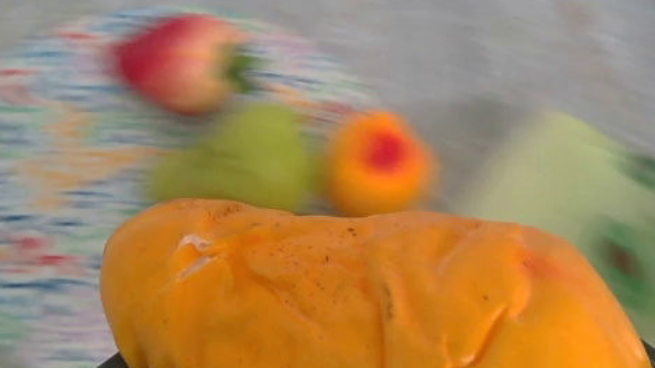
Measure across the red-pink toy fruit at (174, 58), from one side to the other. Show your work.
Real size ≈ 5.5 cm
Opposite edges: (162, 106), (186, 14)
Size in the image = √((186 - 162)² + (106 - 14)²) = 95 px
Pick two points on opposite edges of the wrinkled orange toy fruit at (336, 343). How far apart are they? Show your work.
Real size ≈ 6.9 cm
Opposite edges: (118, 343), (641, 343)
Size in the image = 641 - 118 = 523 px
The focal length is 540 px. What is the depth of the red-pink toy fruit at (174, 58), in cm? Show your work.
Distance = focal length × real size / size in the image = 540 × 5.5 / 95 = 31.3 cm
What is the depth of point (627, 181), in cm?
34.5
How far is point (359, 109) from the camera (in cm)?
37.6
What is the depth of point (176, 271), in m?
0.073
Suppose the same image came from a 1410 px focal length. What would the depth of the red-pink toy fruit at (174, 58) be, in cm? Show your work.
Distance = focal length × real size / size in the image = 1410 × 5.5 / 95 = 81.6 cm
